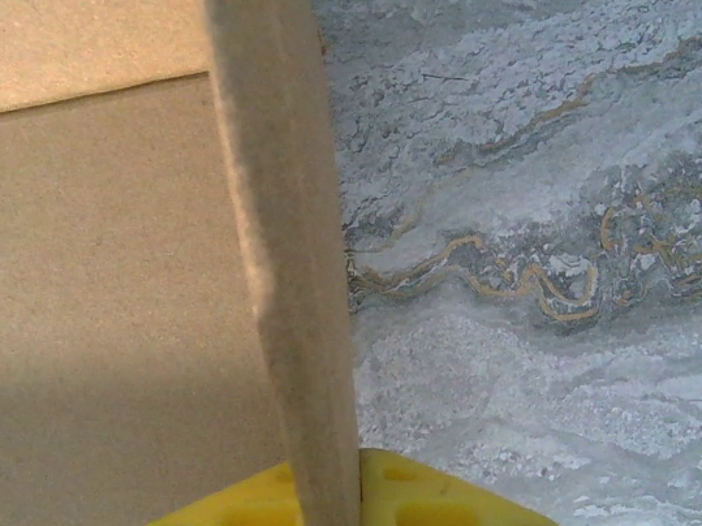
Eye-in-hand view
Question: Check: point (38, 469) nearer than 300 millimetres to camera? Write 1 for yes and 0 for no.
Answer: 1

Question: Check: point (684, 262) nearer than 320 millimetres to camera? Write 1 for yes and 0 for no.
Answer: 1

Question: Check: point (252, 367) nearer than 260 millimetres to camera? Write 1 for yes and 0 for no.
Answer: 1

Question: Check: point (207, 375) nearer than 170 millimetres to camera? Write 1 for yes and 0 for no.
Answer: 1

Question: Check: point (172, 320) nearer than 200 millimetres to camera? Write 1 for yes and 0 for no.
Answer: 1

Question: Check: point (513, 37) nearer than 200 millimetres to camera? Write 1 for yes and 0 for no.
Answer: 1

